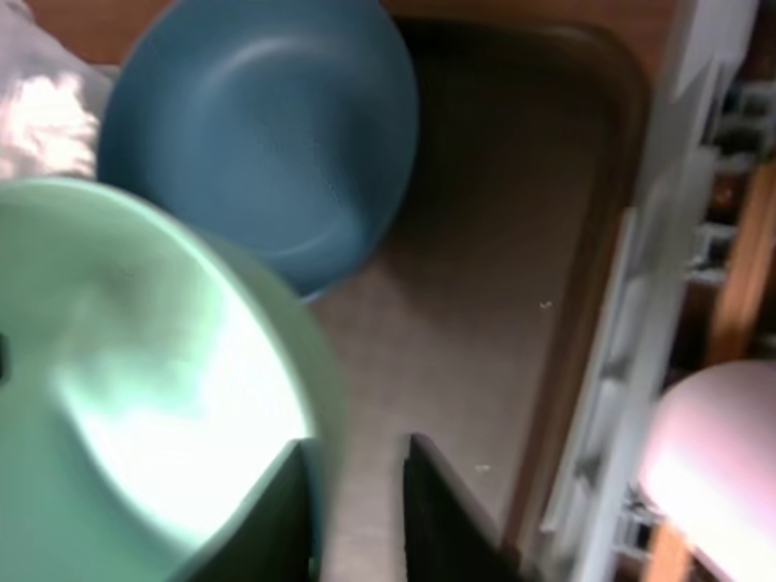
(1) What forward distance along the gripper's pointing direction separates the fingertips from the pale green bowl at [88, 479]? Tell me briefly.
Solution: Still 0.04 meters.
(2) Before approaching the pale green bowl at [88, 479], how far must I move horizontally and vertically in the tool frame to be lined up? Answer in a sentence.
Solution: The gripper should go 0.07 meters to the left and 0.04 meters down.
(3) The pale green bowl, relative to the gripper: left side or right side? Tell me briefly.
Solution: left
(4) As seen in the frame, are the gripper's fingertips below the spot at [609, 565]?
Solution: No.
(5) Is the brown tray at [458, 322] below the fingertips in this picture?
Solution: No.
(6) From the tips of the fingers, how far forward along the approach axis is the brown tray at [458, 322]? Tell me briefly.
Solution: Looks like 0.18 meters.
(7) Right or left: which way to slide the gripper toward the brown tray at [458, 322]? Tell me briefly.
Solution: My answer: right.
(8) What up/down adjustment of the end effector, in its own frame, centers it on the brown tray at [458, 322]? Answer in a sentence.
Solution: The up/down offset of the brown tray at [458, 322] from the tool axis, in the gripper frame, is 0.06 meters down.
